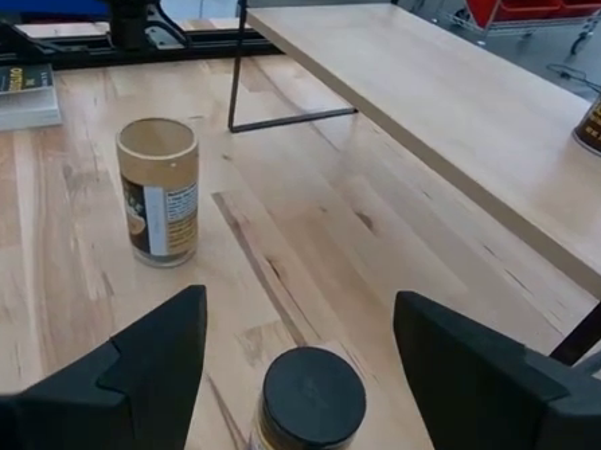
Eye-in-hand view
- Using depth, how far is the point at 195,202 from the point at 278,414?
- Approx. 20.8 centimeters
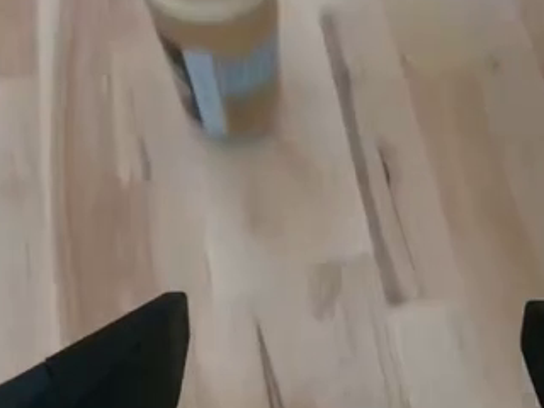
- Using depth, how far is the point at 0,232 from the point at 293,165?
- Approx. 16.7 centimeters
